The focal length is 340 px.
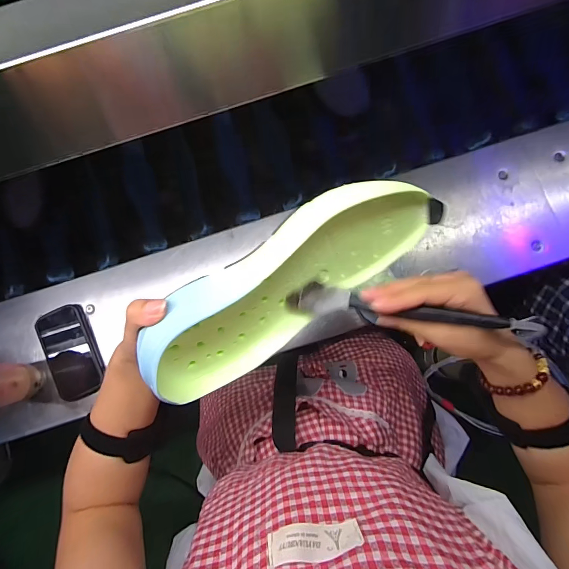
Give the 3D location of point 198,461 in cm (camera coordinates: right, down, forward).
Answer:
(-16.7, 34.3, 66.7)

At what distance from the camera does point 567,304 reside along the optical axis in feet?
2.375

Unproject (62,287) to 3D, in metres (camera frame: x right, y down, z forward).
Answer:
(-0.409, 0.006, 0.633)

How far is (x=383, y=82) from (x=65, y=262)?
2.451ft

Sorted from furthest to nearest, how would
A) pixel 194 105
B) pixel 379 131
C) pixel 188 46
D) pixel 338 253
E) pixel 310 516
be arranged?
pixel 379 131, pixel 194 105, pixel 188 46, pixel 338 253, pixel 310 516

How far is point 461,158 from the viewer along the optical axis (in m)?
0.617

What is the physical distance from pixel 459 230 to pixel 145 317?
563 mm

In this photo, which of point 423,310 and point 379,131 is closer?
point 423,310

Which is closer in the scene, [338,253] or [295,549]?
[295,549]

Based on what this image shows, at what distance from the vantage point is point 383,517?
25.3 centimetres

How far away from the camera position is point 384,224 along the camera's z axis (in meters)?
0.316

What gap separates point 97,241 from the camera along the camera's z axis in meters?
0.664

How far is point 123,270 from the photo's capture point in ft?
2.010

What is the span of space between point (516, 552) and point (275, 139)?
0.689 m

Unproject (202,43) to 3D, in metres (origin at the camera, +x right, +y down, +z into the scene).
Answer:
(-0.127, -0.374, 0.535)

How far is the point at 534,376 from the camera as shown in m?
0.296

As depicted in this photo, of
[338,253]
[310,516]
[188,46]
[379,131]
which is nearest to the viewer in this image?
[310,516]

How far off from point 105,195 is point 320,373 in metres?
0.508

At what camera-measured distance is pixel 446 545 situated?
240 mm

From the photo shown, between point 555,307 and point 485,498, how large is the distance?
630 millimetres

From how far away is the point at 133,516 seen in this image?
34.2 cm

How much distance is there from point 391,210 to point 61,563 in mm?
416

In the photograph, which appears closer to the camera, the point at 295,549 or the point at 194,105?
the point at 295,549
